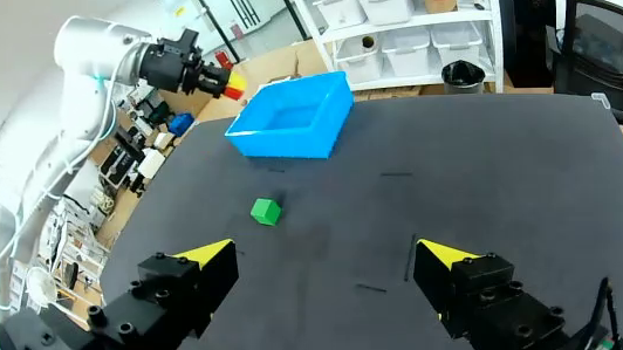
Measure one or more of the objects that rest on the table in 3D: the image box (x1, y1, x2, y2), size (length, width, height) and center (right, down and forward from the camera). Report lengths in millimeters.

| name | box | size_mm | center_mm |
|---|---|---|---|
| green cube | [251, 198, 281, 226] | [33, 33, 26] | [-69, 61, 378] |

